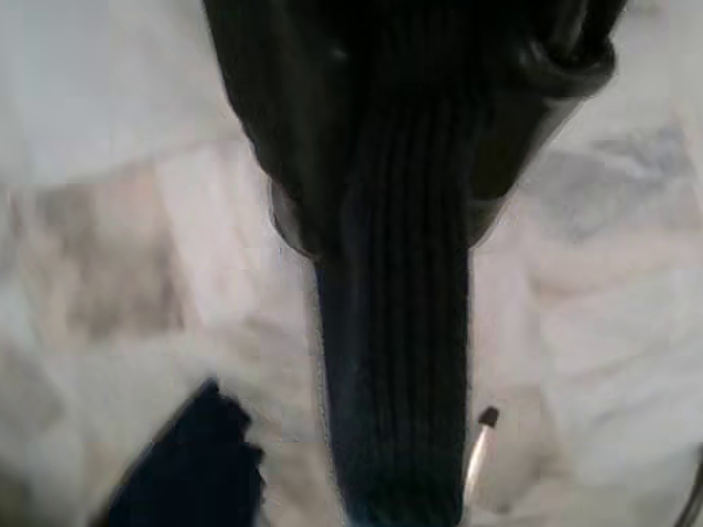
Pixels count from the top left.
The spot at pixel (142, 318) appears at a camera distance of 96 centimetres.
The spot at pixel (252, 245) sits 85 centimetres from the camera.
From the viewpoint of this photo, the spot at pixel (675, 440) is 87 centimetres away.
The range from the camera to the spot at pixel (84, 55) is 80 centimetres.
From the spot at pixel (84, 55) to the spot at pixel (675, 440) it is 112 centimetres.
From where the picture was taken, the spot at pixel (140, 223) is about 87 centimetres away.
